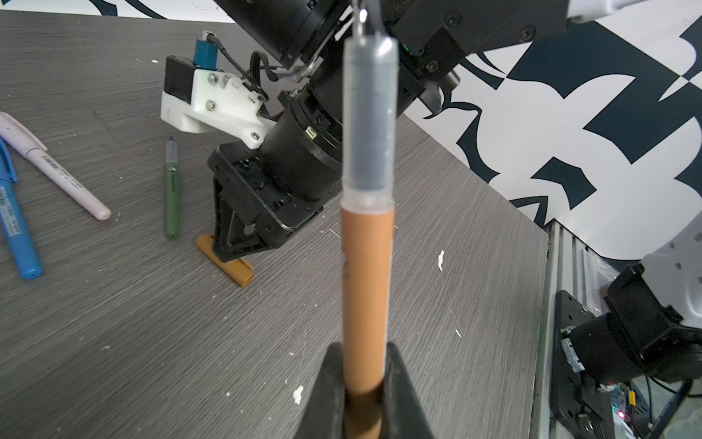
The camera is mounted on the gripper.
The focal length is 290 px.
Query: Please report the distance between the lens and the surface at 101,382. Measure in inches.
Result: Somewhere near 7.4 inches.
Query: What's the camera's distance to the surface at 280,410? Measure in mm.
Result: Somewhere near 220 millimeters.
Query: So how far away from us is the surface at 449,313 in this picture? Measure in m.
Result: I'd say 0.343 meters.
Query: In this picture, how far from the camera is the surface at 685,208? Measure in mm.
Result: Close to 497 millimeters.
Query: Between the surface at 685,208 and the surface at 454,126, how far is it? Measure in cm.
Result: I'd say 42.6 centimeters.
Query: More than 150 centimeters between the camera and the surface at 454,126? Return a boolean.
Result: False
